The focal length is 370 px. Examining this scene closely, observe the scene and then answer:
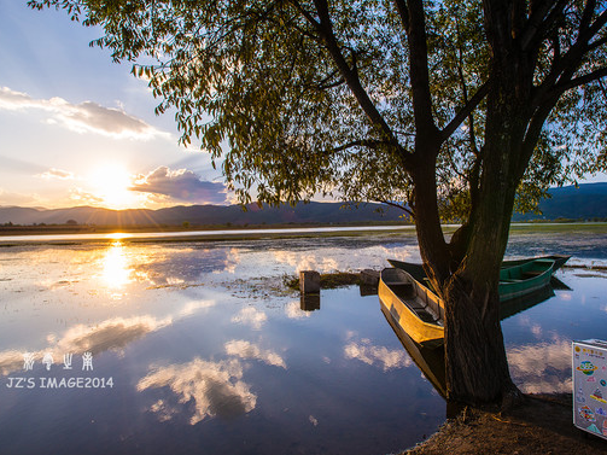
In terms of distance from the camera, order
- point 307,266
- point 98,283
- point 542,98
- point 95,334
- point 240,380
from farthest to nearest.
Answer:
point 307,266
point 98,283
point 95,334
point 240,380
point 542,98

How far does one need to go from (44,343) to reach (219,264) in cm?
1954

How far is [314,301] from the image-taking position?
757 inches

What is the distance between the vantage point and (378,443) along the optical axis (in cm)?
686

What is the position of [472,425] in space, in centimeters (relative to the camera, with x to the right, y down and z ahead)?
(304, 353, 651)

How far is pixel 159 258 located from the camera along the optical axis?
3854 centimetres

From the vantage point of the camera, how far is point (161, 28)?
8160mm

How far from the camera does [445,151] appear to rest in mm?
10366

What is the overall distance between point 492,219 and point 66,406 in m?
10.2

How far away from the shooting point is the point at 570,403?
7016 millimetres

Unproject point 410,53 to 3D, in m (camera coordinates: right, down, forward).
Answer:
(2.29, -3.68, 7.58)

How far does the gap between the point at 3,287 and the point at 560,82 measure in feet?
94.0

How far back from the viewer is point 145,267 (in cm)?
3246

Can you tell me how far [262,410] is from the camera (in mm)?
8362

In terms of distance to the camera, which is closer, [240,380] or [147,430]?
[147,430]

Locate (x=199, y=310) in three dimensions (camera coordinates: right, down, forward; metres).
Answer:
(-4.62, 3.75, 17.45)

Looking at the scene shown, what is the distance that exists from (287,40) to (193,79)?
280cm

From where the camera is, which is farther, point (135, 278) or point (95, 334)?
point (135, 278)

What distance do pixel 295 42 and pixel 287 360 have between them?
8885 millimetres

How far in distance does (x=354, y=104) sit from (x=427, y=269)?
196 inches

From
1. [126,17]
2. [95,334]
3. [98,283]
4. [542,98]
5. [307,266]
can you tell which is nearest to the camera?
[542,98]

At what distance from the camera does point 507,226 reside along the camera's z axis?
6.88 m

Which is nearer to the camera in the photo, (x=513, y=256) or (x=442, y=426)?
(x=442, y=426)
